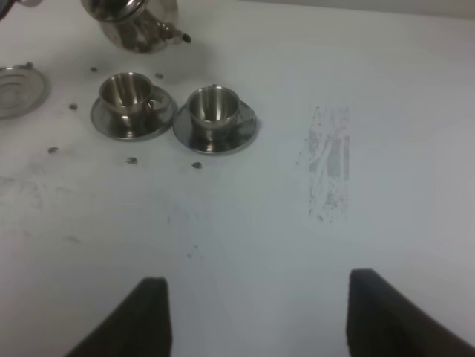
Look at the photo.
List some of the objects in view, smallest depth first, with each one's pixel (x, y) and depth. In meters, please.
1. metal cup: [213, 111], 0.491 m
2. metal saucer: [245, 129], 0.494 m
3. metal saucer: [102, 118], 0.504 m
4. metal cup: [128, 96], 0.504 m
5. metal lid: [23, 88], 0.540 m

